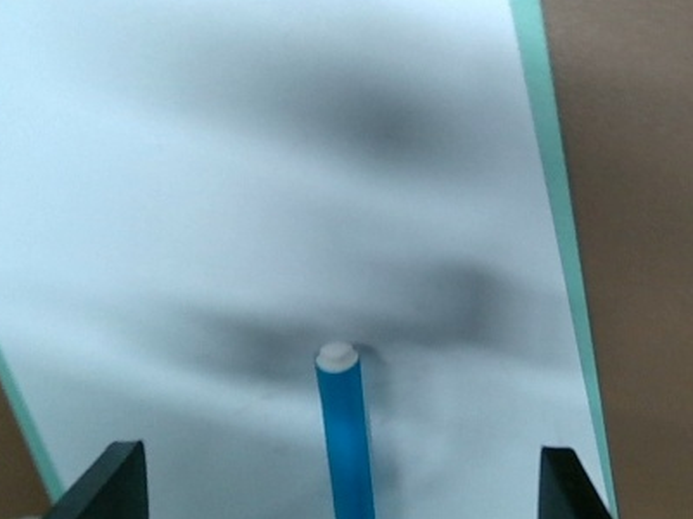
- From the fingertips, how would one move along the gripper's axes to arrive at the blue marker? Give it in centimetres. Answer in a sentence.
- The end effector reaches the blue marker with its fingertips after moving 0.8 cm left, 0.0 cm up and 7.5 cm forward.
